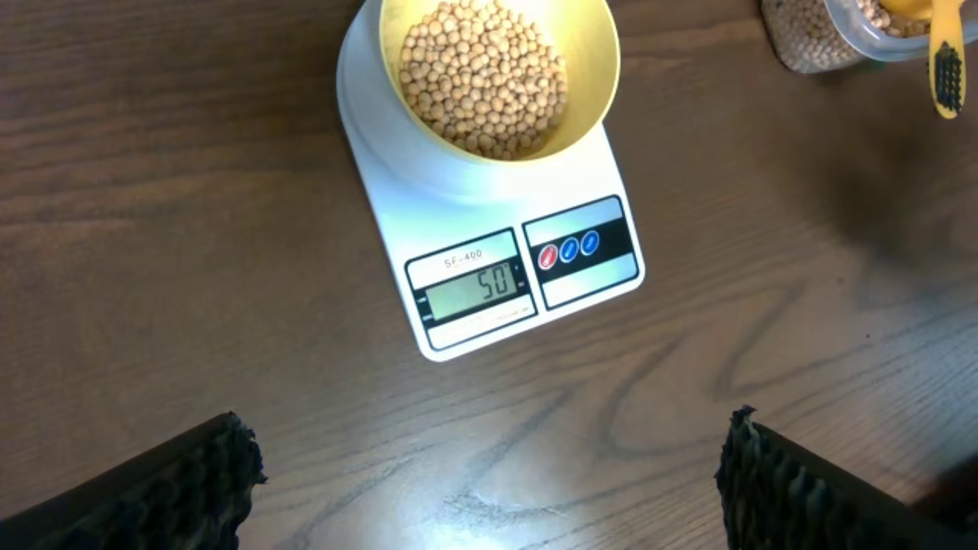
[INFO] axial distance tip to the scale at column 612, row 275: 21.0 cm.
[INFO] fingertips to the bowl at column 592, row 107 along approach axis: 20.1 cm.
[INFO] lateral move to align with the scale at column 612, row 275: Right by 7.5 cm.
[INFO] lateral correction for the bowl at column 592, row 107: Right.
[INFO] vertical fingertip jog to the bowl at column 592, row 107 in wrist frame: Up by 3.7 cm.
